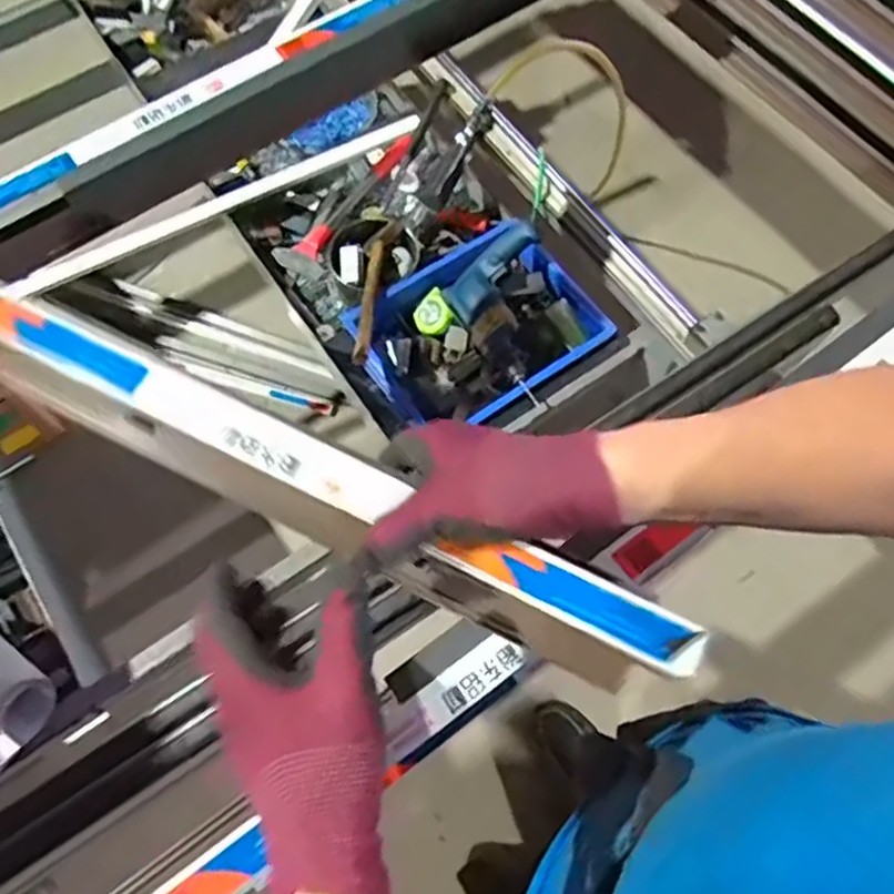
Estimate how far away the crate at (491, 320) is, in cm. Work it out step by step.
Edge pixels: (394, 414), (566, 272)
True size: about 34.7 cm
Apparent size = sqrt((566 - 394)^2 + (414 - 272)^2) = 223 px
Focal length: about 710 px
Depth = focal length * true size / apparent size = 710 * 34.7 / 223 = 110.5 cm
